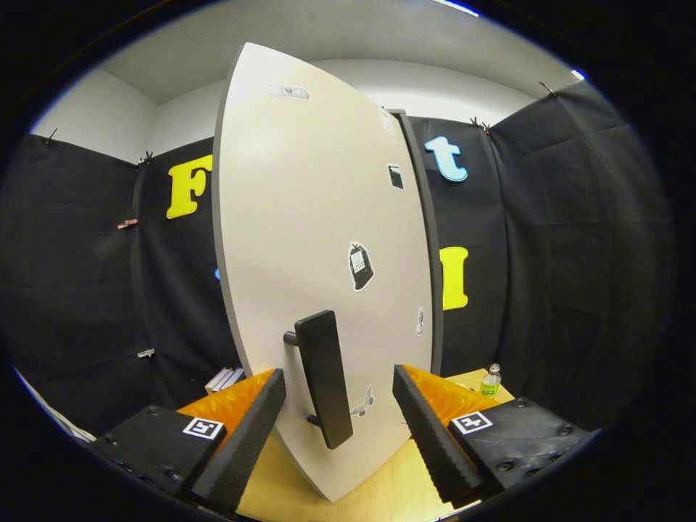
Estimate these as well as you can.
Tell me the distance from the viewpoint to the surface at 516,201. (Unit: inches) 32.7 inches
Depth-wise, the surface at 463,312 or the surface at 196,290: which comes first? the surface at 196,290
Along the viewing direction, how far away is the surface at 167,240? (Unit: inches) 29.1 inches
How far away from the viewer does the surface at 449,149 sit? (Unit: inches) 34.5 inches
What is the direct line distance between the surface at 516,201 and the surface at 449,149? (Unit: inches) 15.7 inches
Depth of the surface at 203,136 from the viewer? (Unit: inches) 30.7 inches
